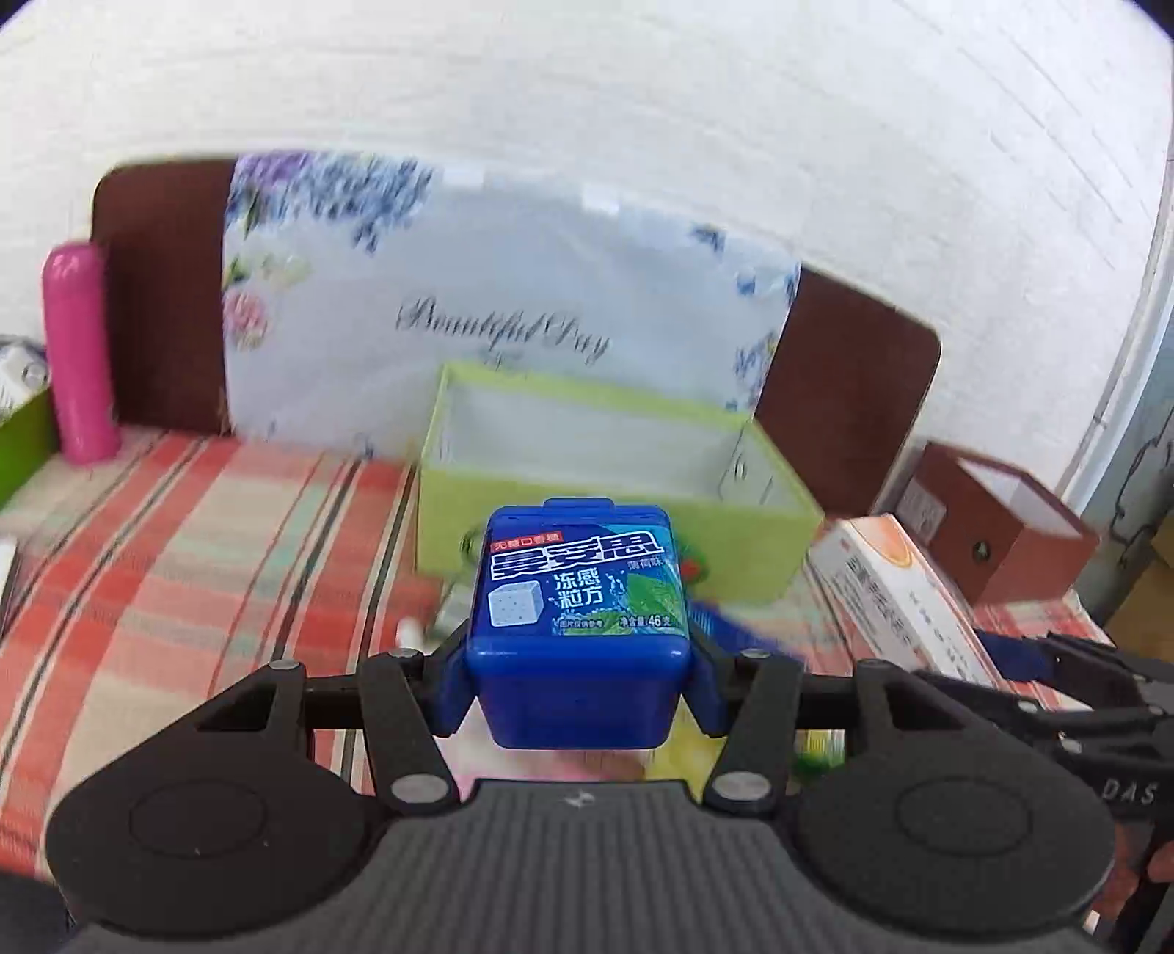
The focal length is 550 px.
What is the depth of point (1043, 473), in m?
0.644
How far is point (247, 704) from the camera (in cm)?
7.8
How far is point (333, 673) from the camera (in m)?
0.270
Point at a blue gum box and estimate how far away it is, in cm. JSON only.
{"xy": [584, 609], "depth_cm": 11.9}
